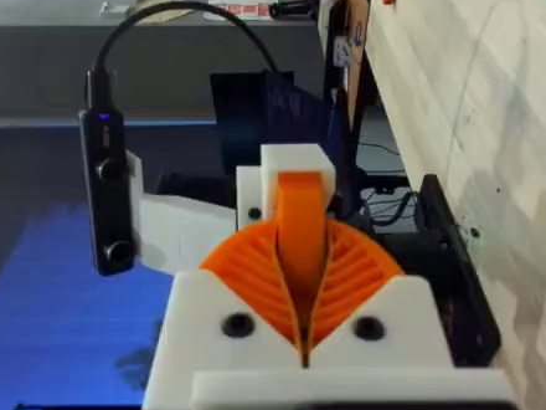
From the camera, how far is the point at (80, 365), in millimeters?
2209 mm
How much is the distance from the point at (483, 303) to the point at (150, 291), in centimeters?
228.1 cm
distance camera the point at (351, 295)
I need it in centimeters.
15.8 cm
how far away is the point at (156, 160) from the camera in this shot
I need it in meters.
3.007 m
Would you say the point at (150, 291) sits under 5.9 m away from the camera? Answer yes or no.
yes
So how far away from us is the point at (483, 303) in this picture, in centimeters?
36.2 cm
